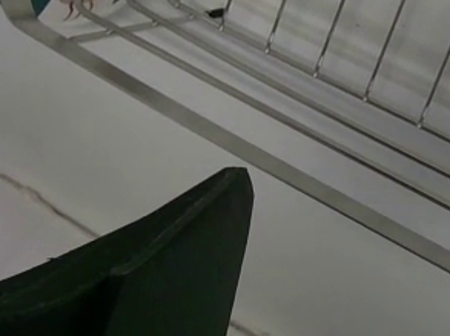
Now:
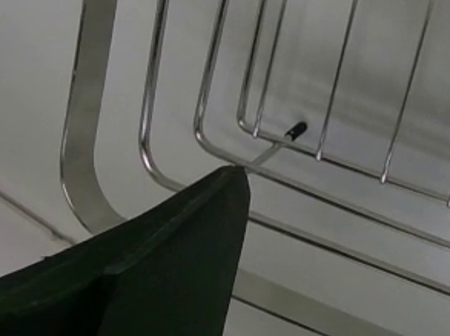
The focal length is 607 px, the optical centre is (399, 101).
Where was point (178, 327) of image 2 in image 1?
on the gripper
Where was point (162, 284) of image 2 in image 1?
on the gripper
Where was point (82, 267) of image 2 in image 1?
on the gripper
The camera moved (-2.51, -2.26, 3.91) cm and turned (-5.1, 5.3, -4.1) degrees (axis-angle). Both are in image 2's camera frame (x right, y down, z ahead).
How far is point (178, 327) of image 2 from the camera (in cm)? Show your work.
Match in image 1: it moves with the camera, so can't triangulate
Depth ≈ 10.4 cm
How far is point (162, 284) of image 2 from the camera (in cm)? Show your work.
Match in image 1: it moves with the camera, so can't triangulate
Depth ≈ 9.7 cm
